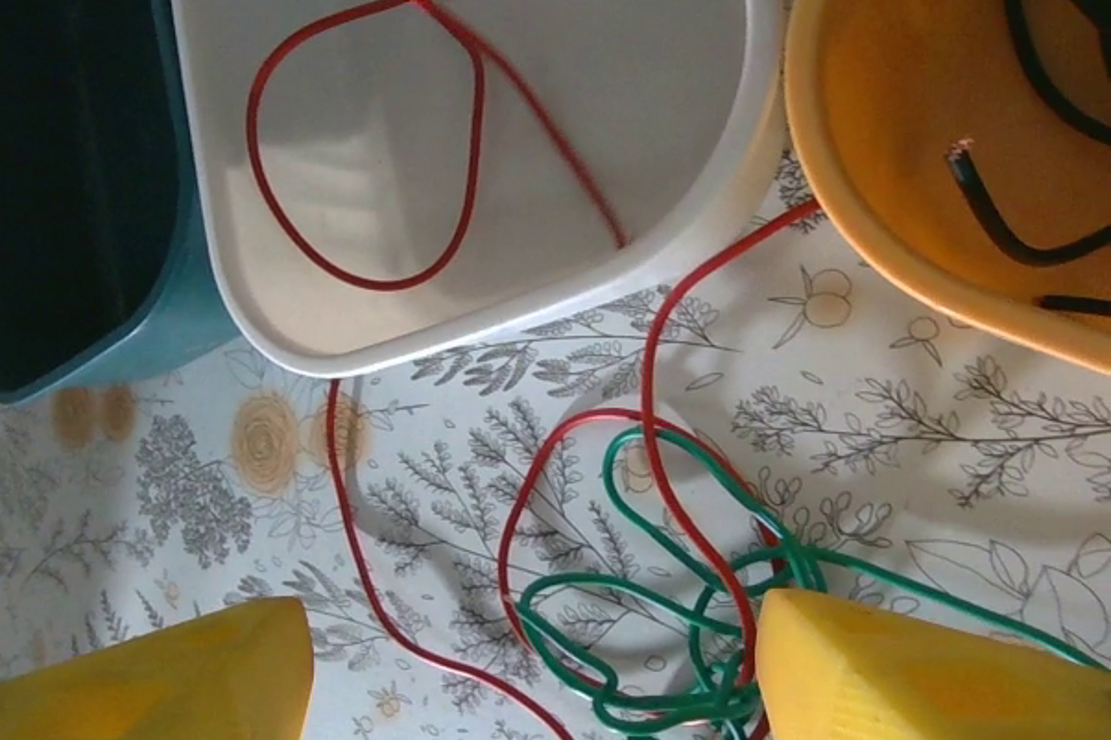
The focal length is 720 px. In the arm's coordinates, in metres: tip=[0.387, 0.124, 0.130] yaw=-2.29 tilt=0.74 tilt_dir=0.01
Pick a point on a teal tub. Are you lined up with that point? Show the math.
Teal tub: pixel (39, 154)
Going straight down, the gripper lands at: (755, 519)
Gap right in the picture ~ -0.316 m
Gap up in the picture ~ 0.158 m
Picture right, in the arm's axes = (cos(yaw), sin(yaw)) = (cos(-2.29), sin(-2.29)) = (-0.659, -0.752)
Picture up, in the arm's axes = (-sin(yaw), cos(yaw)) = (0.752, -0.659)
Move = gap right * picture right + gap up * picture up = -0.316 * (-0.659, -0.752) + 0.158 * (0.752, -0.659) = (0.327, 0.134) m
New position = tip + move = (0.387, 0.124) + (0.327, 0.134) = (0.714, 0.258) m
Length of the move = sqrt(0.327**2 + 0.134**2) = 0.353 m
Lined up (within 0.02 m)? 0.353 >= 0.02, so no
